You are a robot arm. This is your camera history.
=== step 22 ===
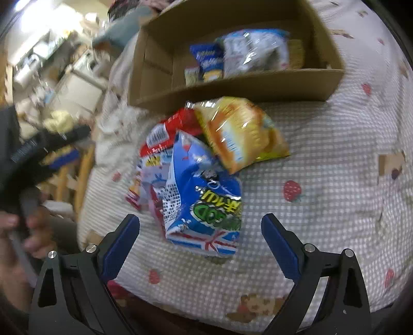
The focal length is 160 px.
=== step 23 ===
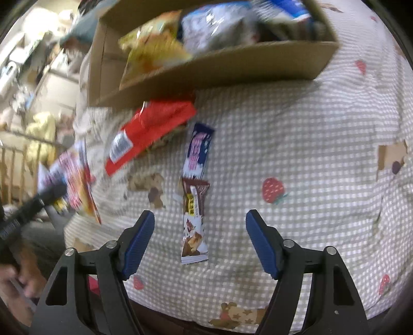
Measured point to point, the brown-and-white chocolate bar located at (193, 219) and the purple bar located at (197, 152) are 6.5cm apart.
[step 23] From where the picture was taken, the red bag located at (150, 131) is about 12.4cm away.
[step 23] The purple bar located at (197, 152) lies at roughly 15.3cm from the camera.
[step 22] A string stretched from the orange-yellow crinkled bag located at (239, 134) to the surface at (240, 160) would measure 2.0cm.
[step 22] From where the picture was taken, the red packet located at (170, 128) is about 16.7cm away.
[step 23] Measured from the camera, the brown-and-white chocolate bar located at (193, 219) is 14.9cm away.
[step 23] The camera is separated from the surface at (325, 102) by 10.6cm.
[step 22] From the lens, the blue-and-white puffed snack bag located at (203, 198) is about 11.5cm away.
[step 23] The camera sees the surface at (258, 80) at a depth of 13.7cm.
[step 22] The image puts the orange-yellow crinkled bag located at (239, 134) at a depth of 11.1cm.
